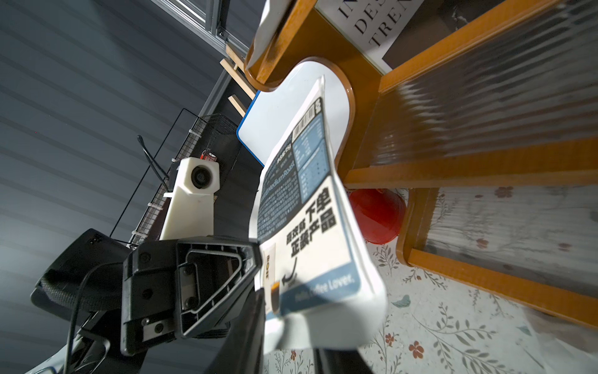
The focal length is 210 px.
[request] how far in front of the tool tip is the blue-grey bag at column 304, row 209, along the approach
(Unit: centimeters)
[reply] 1.8 centimeters.
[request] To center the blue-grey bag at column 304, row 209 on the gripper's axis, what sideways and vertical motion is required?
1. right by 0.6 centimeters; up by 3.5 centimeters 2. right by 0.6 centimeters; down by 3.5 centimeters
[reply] 1
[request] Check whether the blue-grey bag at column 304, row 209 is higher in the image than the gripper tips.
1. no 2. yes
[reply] 2
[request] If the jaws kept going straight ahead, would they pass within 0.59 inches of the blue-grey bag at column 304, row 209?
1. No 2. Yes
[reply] 1
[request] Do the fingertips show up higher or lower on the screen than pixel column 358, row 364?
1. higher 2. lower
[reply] 1
